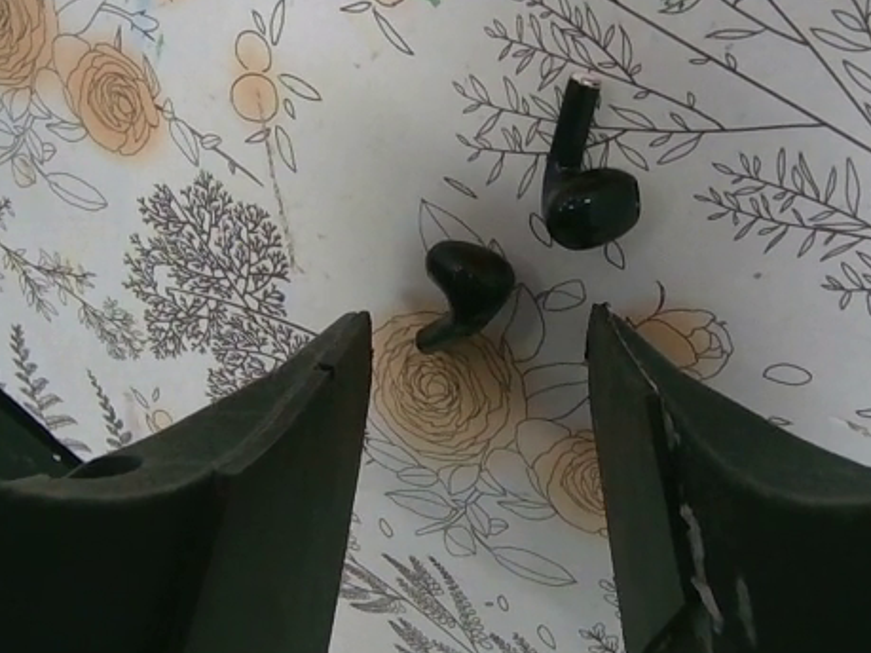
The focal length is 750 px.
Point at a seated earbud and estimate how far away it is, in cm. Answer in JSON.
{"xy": [471, 274], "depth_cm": 15.0}
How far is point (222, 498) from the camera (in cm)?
6.6
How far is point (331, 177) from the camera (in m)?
0.165
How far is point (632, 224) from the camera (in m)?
0.139
